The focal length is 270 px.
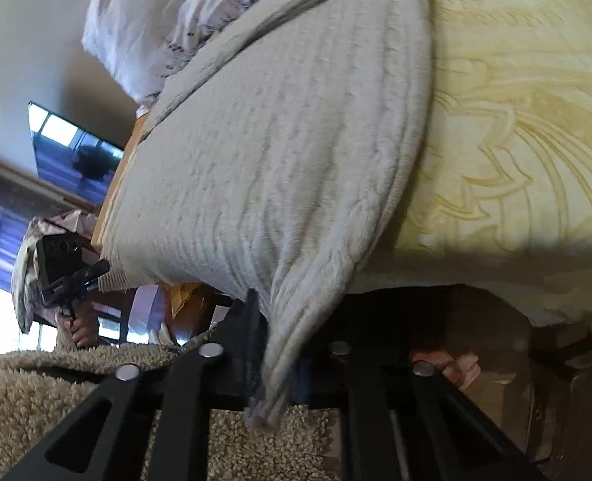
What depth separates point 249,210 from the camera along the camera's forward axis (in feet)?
0.38

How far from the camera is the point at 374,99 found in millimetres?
93

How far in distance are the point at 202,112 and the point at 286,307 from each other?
222 mm

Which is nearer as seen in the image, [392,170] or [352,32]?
[392,170]

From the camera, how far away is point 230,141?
164mm

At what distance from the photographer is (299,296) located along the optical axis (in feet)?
0.27

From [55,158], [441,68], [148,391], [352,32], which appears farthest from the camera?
[55,158]

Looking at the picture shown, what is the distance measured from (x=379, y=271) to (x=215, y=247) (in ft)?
0.26

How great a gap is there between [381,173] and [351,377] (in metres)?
0.06

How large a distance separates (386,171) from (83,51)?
1087mm

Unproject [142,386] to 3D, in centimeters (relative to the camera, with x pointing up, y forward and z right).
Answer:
(-4.4, 6.3, -4.4)

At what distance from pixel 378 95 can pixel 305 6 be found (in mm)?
178

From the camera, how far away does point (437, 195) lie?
75 millimetres

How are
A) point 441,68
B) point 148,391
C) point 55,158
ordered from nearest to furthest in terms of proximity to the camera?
point 148,391 → point 441,68 → point 55,158

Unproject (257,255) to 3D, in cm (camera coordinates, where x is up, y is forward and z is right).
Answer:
(-0.6, 10.6, -1.5)

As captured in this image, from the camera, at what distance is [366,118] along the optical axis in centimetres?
9.3

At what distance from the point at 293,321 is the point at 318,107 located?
0.09 metres

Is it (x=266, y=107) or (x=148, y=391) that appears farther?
(x=266, y=107)

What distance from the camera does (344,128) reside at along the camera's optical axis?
0.10 meters

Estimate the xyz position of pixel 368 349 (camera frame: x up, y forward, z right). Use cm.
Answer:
(-3.3, 7.7, 2.2)

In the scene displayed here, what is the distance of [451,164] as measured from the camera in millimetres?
73

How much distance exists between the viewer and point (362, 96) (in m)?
0.10

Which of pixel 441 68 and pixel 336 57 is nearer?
pixel 441 68
